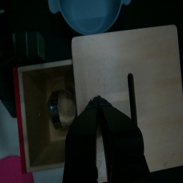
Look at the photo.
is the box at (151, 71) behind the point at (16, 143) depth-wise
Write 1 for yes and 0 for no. 0
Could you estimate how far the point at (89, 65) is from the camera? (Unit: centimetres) ~13.3 centimetres
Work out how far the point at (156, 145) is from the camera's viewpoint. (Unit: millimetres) ~139 millimetres
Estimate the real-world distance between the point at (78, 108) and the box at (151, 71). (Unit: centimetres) ~9.6 centimetres
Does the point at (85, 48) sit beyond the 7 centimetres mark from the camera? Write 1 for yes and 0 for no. 1
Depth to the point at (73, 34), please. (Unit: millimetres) ~232 millimetres
